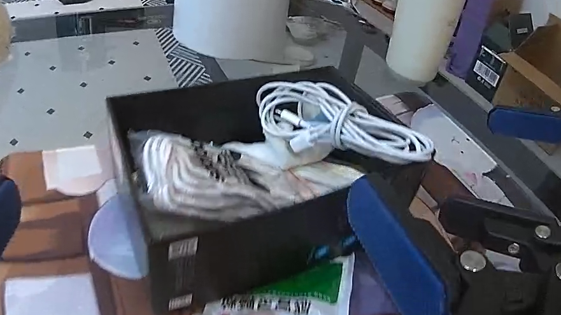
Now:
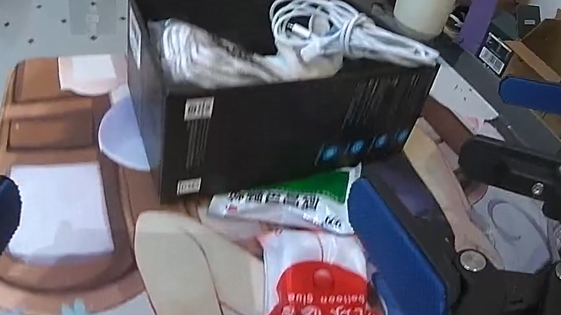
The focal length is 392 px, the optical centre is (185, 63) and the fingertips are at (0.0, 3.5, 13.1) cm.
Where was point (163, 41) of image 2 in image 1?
[143, 161]
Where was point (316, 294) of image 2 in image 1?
out of view
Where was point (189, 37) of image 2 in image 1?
[170, 158]
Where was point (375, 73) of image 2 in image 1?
[367, 165]
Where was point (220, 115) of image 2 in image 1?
[205, 248]
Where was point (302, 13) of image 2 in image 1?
[289, 99]
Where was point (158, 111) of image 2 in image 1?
[143, 247]
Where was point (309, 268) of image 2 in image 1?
out of view
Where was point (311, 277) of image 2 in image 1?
out of view
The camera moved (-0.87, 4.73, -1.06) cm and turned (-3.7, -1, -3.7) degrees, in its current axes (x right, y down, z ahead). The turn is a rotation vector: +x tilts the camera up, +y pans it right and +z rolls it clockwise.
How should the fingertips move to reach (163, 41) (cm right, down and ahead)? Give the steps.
Same point in image 1: (143, 161)
Lens distortion: small
Corrected for the turn = (143, 161) rotated by (3.7, 1, 3.7) degrees = (145, 132)
Shift in y = 132 − 41 = 91 px
Pixels from centre = 132 − 63 = 69 px
Depth = (focal length × move down − pixels from centre × move ahead) ÷ shift = (392 × 4.73 − 69 × (-1.06)) ÷ 91 = (1854.16 − (-73.14)) ÷ 91 = 1927.3 ÷ 91 = 21.2 cm
Right of the camera = (x − centre x) × depth ÷ focal length = (163 − 185) × 21.2 ÷ 392 = -1.2 cm
Down from the camera = (y − centre y) × depth ÷ focal length = (41 − 63) × 21.2 ÷ 392 = -1.2 cm
From the fingertips = (right, down, depth) − fingertips = (-1.2, -1.2, 21.2) − (0.0, 3.5, 13.1) = (-1.2, -4.7, 8.1) cm
Between the fingers? no
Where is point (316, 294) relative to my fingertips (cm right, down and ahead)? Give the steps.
Same point in image 1: out of view, so can't triangulate
Depth by eye ≈ 13.9 cm
Right of the camera ≈ 5.6 cm
Down from the camera ≈ 9.9 cm
From the fingertips = (right, down, depth) − fingertips = (5.6, 9.9, 13.9) − (0.0, 3.5, 13.1) = (5.6, 6.4, 0.8) cm
Between the fingers? no
